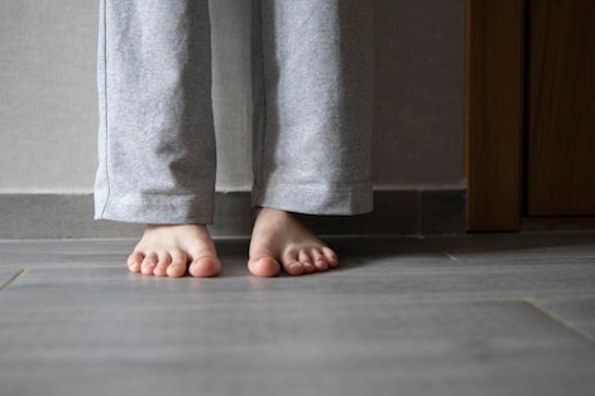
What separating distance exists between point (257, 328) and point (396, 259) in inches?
14.8

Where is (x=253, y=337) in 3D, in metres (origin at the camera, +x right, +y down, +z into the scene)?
(-0.04, 0.12, 0.59)

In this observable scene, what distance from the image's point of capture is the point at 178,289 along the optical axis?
30.0 inches

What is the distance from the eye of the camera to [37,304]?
2.28 ft

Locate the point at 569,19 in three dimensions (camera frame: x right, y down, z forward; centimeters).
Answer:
(45, -30, 117)

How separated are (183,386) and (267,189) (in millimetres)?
477

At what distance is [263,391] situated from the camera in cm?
47

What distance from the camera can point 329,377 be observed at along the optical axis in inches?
19.6

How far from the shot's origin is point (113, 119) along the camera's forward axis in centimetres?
88

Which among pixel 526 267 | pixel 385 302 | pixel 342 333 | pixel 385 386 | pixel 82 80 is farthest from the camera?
pixel 82 80

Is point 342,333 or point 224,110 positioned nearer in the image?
point 342,333

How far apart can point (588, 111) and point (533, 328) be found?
690mm

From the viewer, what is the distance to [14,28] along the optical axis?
3.49 ft

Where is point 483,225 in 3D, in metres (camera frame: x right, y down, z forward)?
(0.31, 0.05, 1.18)

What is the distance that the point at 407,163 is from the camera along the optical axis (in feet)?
3.80

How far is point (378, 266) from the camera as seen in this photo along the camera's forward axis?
90 centimetres

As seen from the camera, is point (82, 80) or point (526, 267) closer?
point (526, 267)

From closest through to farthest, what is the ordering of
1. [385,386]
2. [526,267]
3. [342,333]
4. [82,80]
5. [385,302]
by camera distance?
1. [385,386]
2. [342,333]
3. [385,302]
4. [526,267]
5. [82,80]

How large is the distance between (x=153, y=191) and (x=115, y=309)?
219 mm

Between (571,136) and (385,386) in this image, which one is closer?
(385,386)

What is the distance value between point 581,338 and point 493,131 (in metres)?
0.62

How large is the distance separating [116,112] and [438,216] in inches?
22.6

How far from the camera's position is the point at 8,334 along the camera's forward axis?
1.94ft
